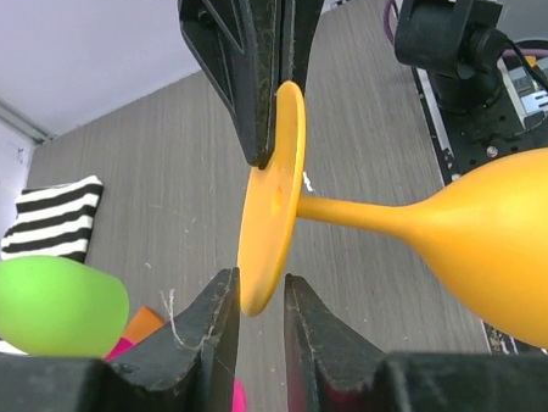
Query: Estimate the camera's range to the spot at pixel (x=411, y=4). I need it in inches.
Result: 17.1 in.
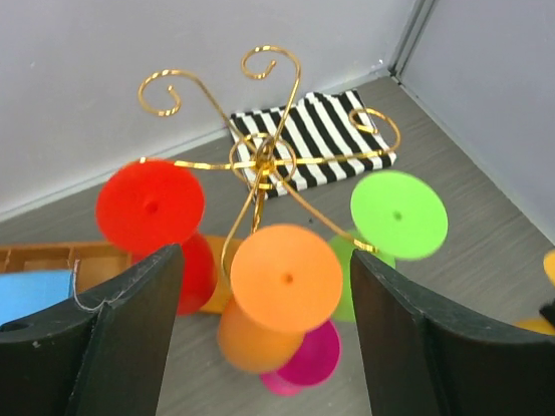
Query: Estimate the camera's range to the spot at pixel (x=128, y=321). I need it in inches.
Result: 3.6 in.
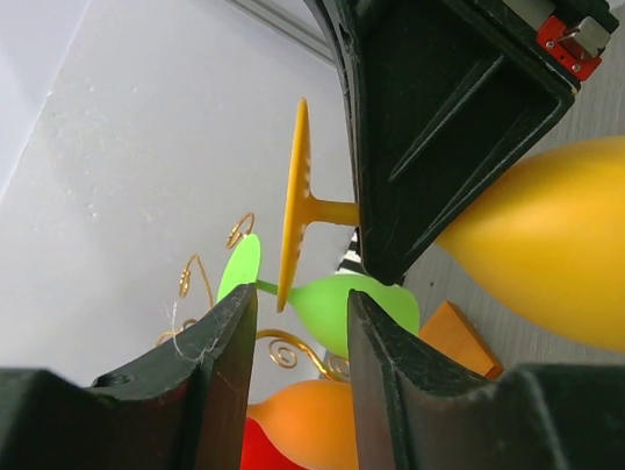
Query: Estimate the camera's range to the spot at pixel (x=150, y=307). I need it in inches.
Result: 29.0 in.
